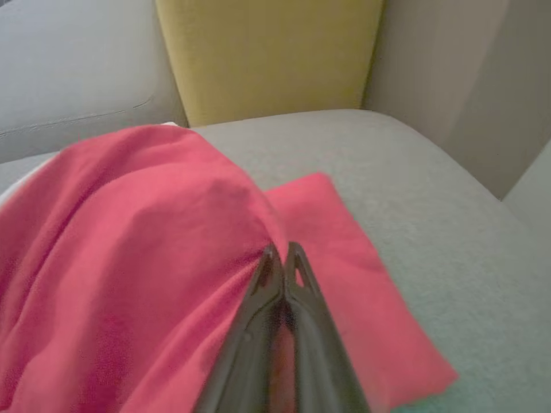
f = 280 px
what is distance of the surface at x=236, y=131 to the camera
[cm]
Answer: 35.3 cm from the camera.
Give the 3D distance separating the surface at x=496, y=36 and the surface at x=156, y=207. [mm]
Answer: 380 mm
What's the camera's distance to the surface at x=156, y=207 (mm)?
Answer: Approximately 132 mm.
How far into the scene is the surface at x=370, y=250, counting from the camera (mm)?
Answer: 184 mm, roughly.
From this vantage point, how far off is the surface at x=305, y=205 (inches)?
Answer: 8.2 in or so.
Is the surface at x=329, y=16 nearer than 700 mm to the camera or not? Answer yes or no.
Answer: yes
